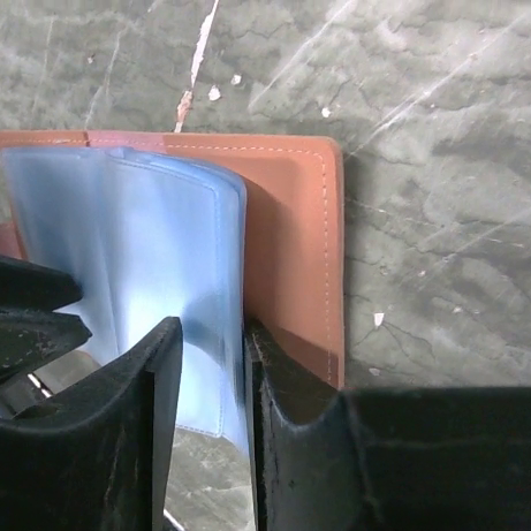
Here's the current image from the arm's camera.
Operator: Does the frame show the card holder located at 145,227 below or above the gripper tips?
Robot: above
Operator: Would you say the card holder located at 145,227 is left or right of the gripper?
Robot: left
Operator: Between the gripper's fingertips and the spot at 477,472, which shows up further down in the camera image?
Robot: the spot at 477,472
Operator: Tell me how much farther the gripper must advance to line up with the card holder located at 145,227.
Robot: 0.9 in
